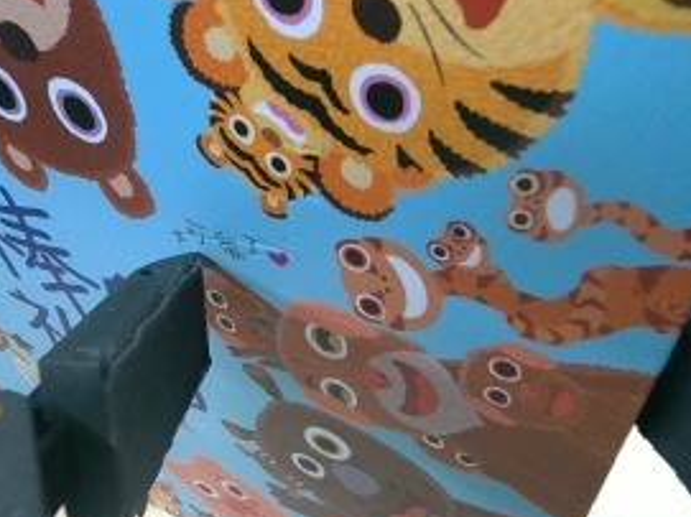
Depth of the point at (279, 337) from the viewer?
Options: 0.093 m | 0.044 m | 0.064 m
0.093 m
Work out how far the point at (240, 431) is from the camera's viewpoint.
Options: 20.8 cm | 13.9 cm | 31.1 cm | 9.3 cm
13.9 cm
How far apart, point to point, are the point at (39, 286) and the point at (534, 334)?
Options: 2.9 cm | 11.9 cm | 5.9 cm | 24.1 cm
11.9 cm
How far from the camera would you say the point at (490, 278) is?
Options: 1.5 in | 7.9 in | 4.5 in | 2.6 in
2.6 in
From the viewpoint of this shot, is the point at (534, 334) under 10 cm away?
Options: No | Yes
Yes
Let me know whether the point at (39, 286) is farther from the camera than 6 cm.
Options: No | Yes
Yes
